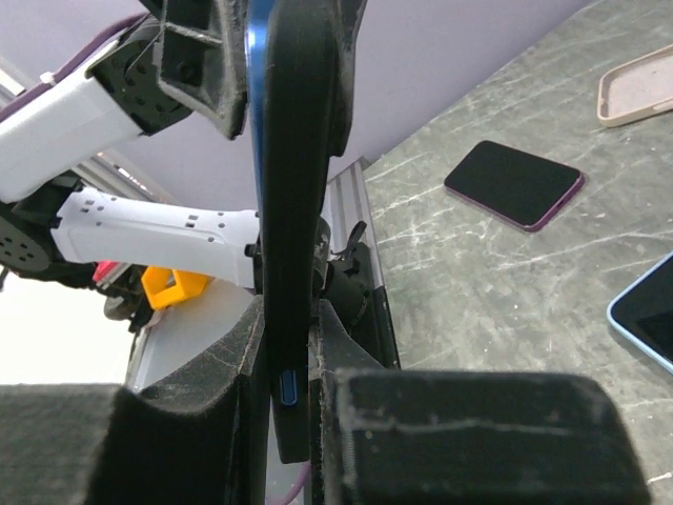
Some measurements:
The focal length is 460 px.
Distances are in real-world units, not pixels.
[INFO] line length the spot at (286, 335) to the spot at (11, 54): 734 mm
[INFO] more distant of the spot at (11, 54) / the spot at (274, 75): the spot at (11, 54)
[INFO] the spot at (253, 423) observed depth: 90 mm
